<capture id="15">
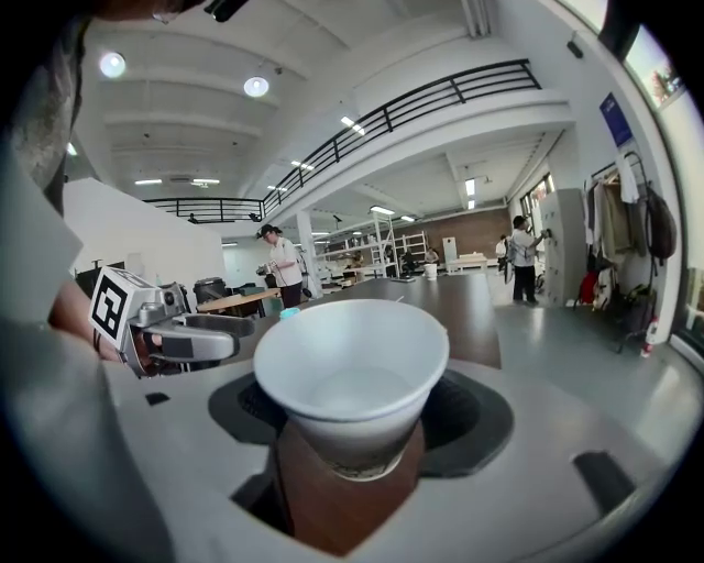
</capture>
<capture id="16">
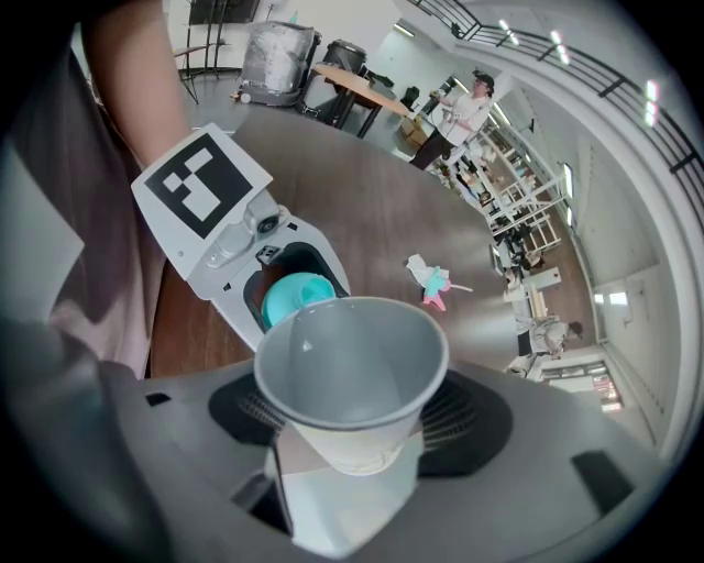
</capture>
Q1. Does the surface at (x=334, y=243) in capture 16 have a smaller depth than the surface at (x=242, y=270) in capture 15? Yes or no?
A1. Yes.

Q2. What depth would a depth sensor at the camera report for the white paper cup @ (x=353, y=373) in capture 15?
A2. 11 cm.

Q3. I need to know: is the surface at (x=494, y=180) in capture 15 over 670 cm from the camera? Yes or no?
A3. No.

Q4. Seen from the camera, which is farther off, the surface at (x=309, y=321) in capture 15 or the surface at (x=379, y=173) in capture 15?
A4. The surface at (x=379, y=173) in capture 15.

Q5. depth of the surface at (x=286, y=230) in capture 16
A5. 14 cm.

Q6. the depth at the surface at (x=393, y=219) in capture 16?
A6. 39 cm.

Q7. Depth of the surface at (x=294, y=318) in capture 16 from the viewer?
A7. 9 cm.

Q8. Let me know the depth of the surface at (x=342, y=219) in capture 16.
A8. 32 cm.

